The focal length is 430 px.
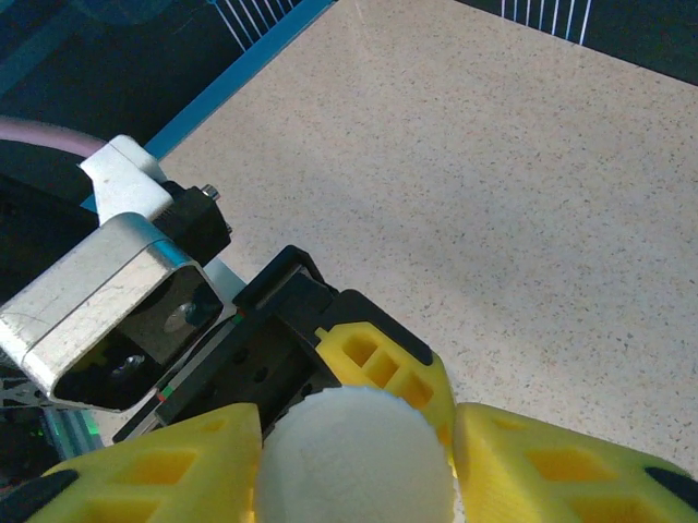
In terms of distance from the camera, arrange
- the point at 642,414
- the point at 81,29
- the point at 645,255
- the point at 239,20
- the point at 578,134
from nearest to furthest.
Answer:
the point at 642,414 → the point at 645,255 → the point at 578,134 → the point at 81,29 → the point at 239,20

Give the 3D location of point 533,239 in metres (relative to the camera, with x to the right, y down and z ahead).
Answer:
(0.177, -0.026, 0.411)

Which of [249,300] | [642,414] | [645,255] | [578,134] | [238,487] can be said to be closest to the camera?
[238,487]

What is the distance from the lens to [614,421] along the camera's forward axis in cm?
33.0

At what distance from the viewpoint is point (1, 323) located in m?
0.09

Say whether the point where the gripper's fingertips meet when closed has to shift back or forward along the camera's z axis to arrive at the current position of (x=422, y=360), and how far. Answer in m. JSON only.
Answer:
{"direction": "forward", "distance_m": 0.047}

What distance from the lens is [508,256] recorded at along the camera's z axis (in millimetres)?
412

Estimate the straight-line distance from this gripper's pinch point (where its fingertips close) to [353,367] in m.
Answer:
0.05

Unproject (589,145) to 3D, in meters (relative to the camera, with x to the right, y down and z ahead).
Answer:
(0.245, -0.123, 0.433)

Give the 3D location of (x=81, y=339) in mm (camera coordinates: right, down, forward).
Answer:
(-58, 16, 91)

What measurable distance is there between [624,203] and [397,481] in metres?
0.41

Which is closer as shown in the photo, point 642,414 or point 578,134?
point 642,414

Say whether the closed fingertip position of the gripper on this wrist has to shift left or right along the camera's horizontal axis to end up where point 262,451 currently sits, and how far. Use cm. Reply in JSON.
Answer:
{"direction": "left", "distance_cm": 2.0}

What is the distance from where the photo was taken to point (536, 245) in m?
0.41

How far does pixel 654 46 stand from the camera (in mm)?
426

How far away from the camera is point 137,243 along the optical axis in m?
0.10

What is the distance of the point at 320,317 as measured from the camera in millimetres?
150

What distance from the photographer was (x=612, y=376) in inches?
13.51

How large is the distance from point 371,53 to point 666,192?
1.323 feet

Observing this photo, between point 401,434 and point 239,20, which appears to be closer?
point 401,434

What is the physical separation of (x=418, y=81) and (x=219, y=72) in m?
0.35

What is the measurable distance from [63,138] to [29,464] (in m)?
0.49

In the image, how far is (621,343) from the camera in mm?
351

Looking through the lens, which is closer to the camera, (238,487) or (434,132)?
(238,487)

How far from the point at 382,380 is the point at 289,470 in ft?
0.21

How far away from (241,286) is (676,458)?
13.46 inches

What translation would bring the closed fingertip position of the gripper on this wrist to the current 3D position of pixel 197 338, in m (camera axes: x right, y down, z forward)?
(-0.047, -0.013, 0.034)
